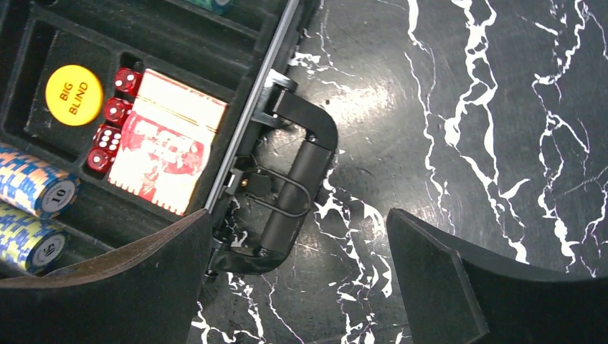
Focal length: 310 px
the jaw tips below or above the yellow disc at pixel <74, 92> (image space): below
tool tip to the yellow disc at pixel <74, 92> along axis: 13.5 cm
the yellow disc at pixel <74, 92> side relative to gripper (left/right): left
